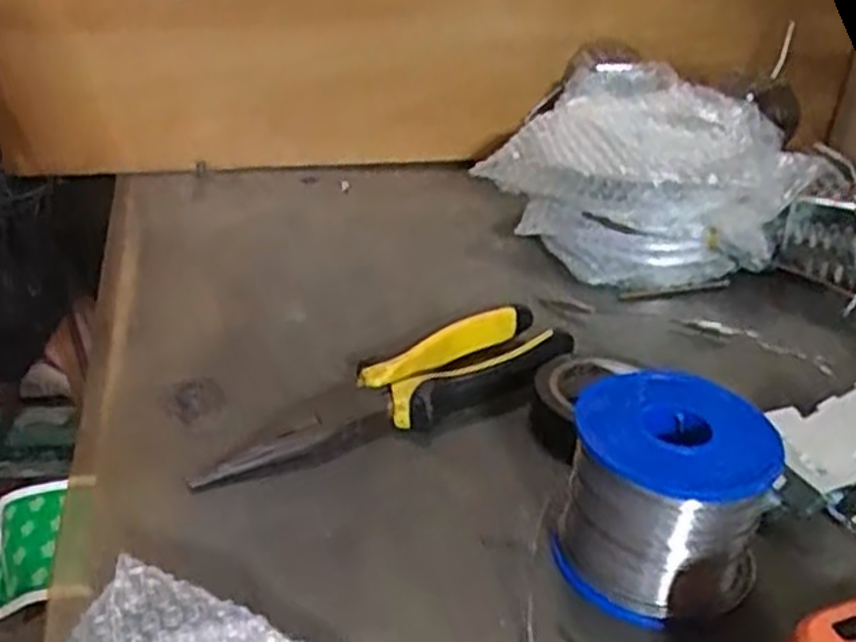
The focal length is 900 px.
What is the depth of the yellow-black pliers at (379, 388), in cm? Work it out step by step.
Edge pixels: (196, 490), (549, 329)
True size across the view ≈ 17.7 cm
Apparent size = √((549 − 196)² + (490 − 329)²) = 388 px
Depth = focal length × true size ÷ apparent size = 900 × 17.7 ÷ 388 = 41.1 cm
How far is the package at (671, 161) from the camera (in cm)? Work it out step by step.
Edge pixels: (470, 170), (822, 170)
True size across the view ≈ 21.9 cm
Apparent size = 822 − 470 = 352 px
Depth = focal length × true size ÷ apparent size = 900 × 21.9 ÷ 352 = 56.0 cm
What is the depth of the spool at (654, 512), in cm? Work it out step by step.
Edge pixels: (663, 371), (663, 625)
True size across the view ≈ 9.1 cm
Apparent size = 625 − 371 = 254 px
Depth = focal length × true size ÷ apparent size = 900 × 9.1 ÷ 254 = 32.2 cm
